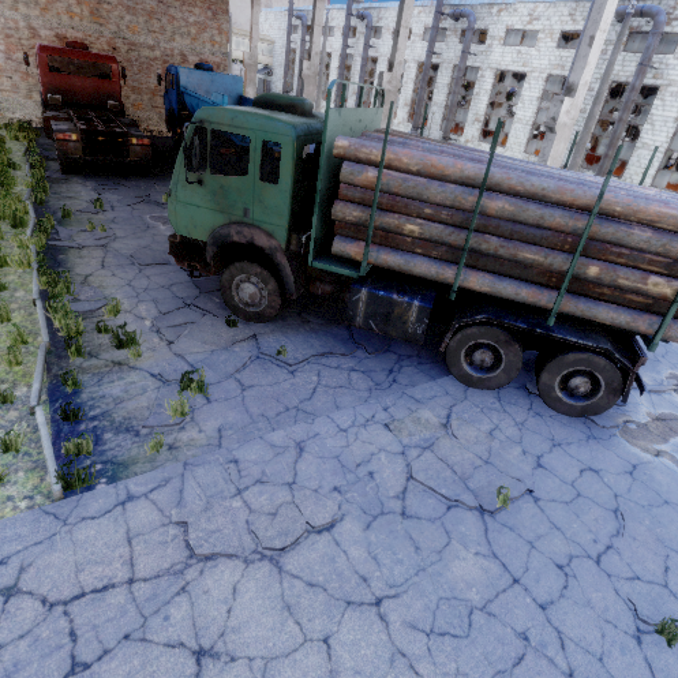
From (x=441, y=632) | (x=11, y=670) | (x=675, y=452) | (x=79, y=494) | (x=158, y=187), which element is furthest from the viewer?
(x=158, y=187)

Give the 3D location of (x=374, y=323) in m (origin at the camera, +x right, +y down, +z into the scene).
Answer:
(0.62, -0.28, 7.37)

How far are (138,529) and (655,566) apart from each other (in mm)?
5751

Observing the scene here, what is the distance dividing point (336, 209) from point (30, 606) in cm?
559

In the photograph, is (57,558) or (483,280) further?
(483,280)

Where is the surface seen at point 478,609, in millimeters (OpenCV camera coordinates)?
(1393, 2645, 4496)

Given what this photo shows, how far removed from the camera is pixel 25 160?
52.1ft

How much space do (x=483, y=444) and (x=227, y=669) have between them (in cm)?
415

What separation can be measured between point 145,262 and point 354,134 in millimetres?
5592

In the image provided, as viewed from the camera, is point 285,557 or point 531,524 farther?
point 531,524

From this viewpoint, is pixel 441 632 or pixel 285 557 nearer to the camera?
pixel 441 632

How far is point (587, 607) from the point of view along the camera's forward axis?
15.2ft

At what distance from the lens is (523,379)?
8046 mm

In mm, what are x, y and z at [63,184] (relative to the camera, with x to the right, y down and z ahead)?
(-8747, -4981, 14084)

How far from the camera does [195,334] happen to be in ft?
25.8

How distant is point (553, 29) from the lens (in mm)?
26037

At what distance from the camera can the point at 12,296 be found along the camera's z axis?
26.8ft

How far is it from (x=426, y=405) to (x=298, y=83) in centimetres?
5573

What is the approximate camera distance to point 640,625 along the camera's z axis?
14.9ft

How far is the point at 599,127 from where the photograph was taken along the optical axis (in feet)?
134

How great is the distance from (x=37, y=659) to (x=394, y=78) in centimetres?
1619

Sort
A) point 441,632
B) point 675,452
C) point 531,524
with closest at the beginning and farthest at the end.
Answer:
point 441,632 < point 531,524 < point 675,452

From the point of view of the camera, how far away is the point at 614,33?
76.0ft
